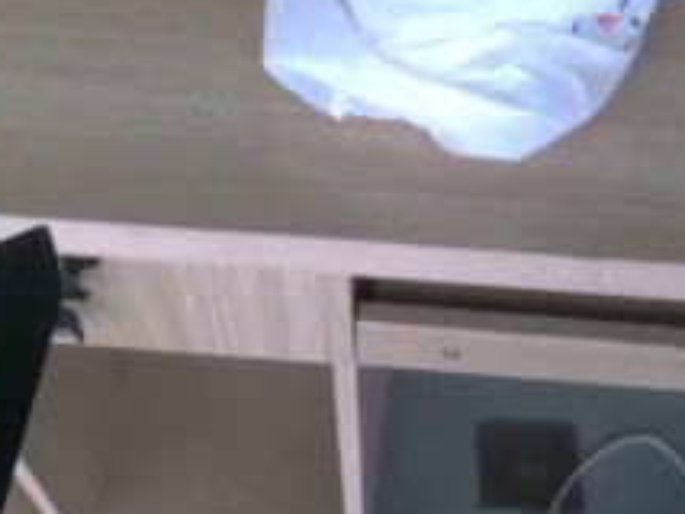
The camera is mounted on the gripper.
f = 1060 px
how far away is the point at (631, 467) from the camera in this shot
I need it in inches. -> 46.9
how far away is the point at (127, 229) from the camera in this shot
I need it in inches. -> 20.5
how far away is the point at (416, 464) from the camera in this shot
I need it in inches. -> 47.2
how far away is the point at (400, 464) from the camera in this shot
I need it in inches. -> 47.3
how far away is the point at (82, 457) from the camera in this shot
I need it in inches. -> 39.8
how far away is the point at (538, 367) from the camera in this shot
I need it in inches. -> 24.5
